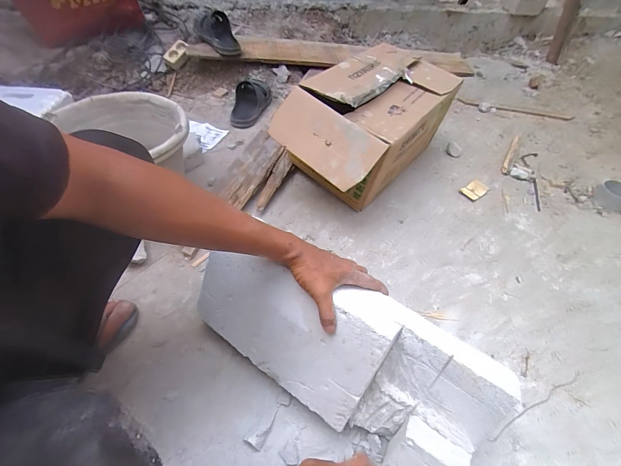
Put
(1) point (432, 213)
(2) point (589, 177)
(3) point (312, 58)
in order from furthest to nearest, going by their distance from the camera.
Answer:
(3) point (312, 58), (2) point (589, 177), (1) point (432, 213)

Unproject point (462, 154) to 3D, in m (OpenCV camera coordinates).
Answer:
(0.496, -0.255, 1.034)

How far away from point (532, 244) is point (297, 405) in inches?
28.14

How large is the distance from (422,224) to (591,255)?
42.3 cm

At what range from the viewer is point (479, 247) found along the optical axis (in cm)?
80.9

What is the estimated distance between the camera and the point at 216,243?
389mm

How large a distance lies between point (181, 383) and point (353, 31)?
5.713ft

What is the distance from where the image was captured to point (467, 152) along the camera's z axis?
105.7cm

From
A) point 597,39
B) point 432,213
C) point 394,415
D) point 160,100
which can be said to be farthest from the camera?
point 597,39

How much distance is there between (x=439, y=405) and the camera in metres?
0.450

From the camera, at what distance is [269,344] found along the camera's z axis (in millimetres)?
520

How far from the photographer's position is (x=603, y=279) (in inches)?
29.91

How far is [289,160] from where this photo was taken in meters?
0.902

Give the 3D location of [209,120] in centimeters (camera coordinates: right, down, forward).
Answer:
(-35.7, -39.5, 111.6)

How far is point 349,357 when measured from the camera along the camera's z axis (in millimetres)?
450

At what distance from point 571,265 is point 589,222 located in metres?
0.194

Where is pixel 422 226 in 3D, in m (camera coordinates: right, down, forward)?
(0.298, -0.017, 0.843)

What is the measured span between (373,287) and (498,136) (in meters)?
0.936

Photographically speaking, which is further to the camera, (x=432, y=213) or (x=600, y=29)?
(x=600, y=29)

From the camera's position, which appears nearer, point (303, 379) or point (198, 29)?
point (303, 379)

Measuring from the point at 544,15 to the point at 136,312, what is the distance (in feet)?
7.739

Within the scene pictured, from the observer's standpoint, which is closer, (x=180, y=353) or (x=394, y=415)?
(x=394, y=415)

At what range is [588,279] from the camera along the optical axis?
75.7 centimetres
